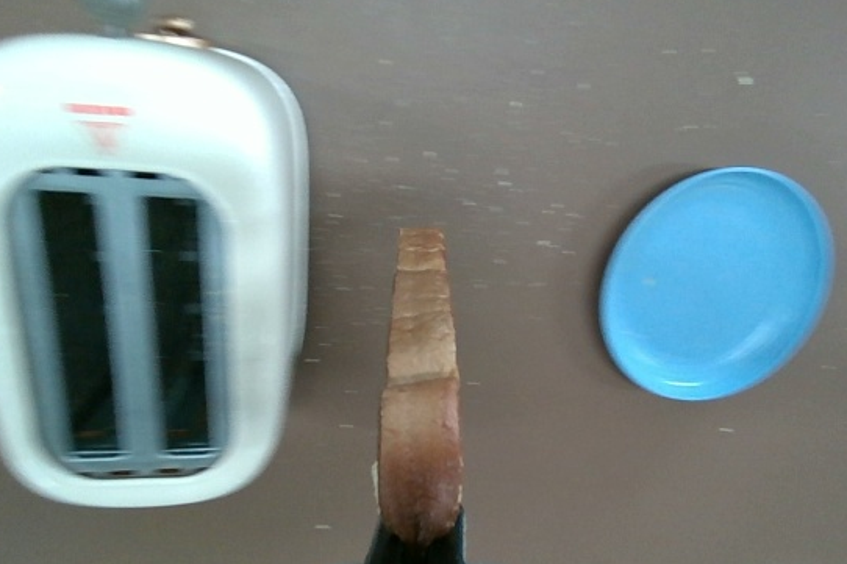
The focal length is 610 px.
Q: Can you tell whether the blue plate is broader than 100mm? (yes/no)
A: Yes
Q: Range to the blue plate? Report lengths in millimeters. Digits only.
A: 501
